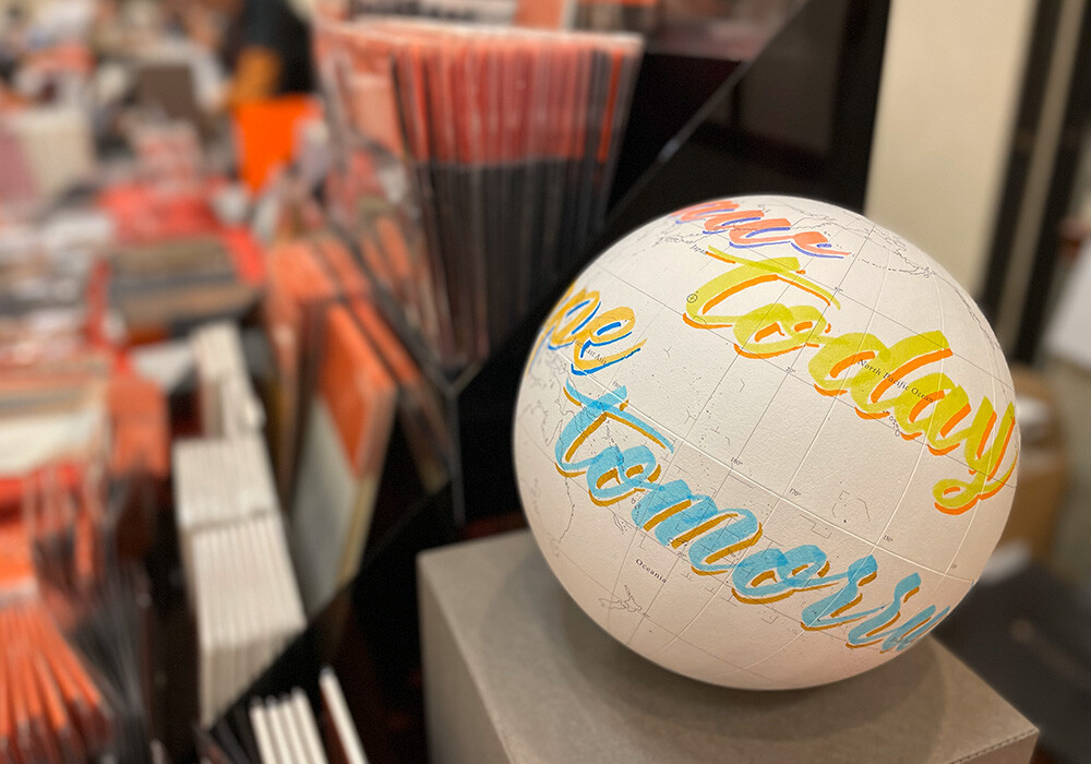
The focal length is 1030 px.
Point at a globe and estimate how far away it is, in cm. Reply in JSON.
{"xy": [767, 440], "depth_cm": 50.6}
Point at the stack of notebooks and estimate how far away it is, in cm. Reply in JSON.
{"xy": [232, 529], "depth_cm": 94.8}
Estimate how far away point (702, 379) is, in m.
0.516
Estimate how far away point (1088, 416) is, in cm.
133.3
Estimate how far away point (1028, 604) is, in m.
1.281
